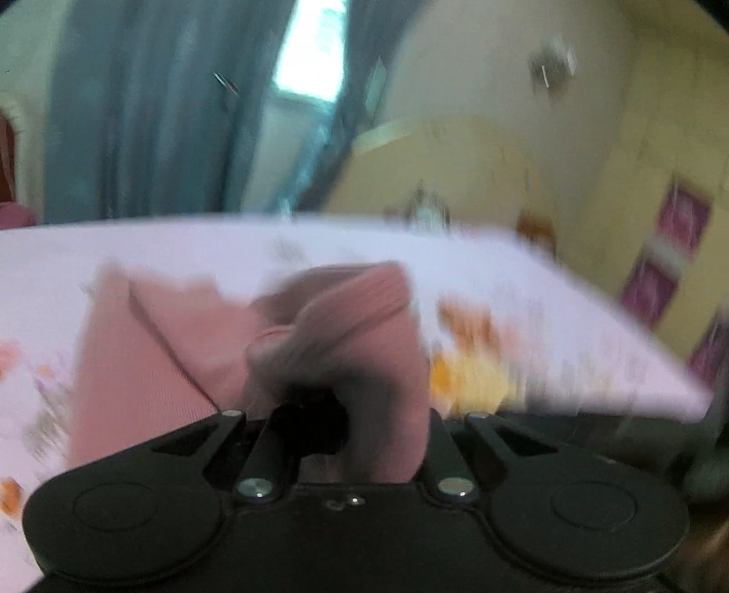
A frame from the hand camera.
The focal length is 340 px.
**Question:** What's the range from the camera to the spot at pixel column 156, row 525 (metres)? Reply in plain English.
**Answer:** The depth of the spot at pixel column 156, row 525 is 0.043 m.

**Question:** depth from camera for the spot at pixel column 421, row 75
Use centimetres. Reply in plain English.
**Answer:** The z-distance from the camera to the spot at pixel column 421, row 75 is 116.9 cm.

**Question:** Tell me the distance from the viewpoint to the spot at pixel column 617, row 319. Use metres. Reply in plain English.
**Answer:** The range from the camera to the spot at pixel column 617, row 319 is 0.629 m.

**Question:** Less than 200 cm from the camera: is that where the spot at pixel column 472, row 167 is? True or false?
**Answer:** True.

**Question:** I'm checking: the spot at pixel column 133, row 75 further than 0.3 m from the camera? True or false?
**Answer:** True.

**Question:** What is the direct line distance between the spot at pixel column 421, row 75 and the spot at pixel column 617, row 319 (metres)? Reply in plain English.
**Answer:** The Euclidean distance from the spot at pixel column 421, row 75 to the spot at pixel column 617, row 319 measures 1.194 m.

